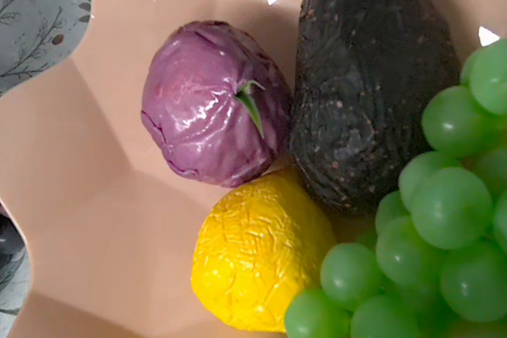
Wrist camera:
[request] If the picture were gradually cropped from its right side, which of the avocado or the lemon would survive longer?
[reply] the lemon
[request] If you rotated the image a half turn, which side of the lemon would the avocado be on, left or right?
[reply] left
